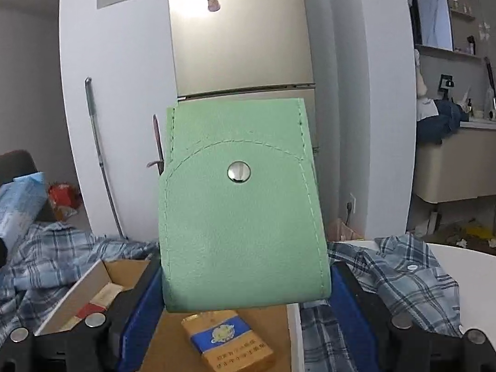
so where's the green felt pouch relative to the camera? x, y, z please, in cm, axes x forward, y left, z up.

(11.2, 0.3, -2.0)

